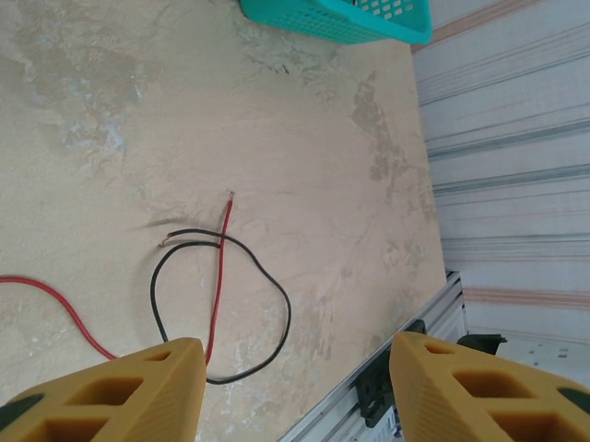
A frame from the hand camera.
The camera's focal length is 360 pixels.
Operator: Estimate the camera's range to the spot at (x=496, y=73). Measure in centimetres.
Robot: 63.9cm
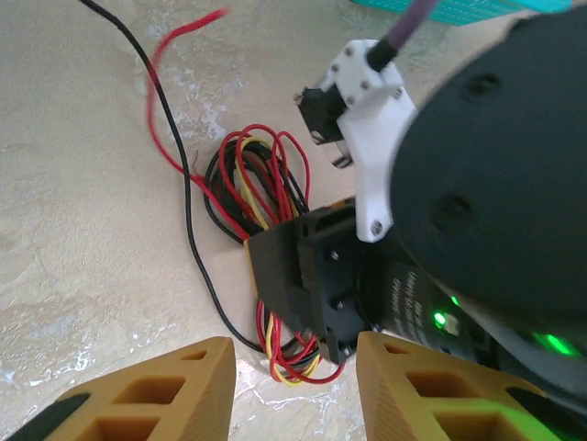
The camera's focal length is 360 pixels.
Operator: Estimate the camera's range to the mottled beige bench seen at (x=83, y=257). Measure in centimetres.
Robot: 19.9cm
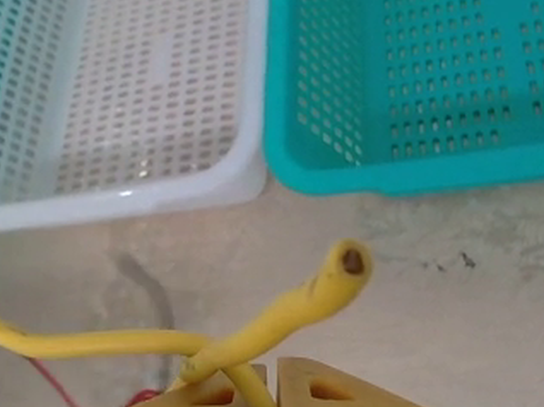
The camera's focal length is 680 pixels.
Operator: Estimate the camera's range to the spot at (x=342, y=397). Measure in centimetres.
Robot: 8.3cm
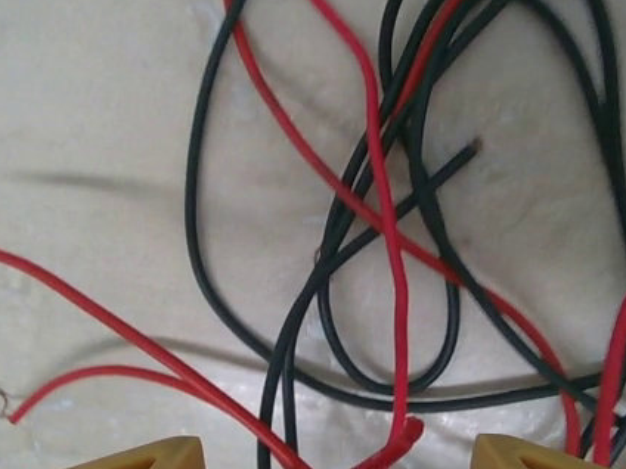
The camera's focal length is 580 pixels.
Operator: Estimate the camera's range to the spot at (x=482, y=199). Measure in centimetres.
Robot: 14.6cm
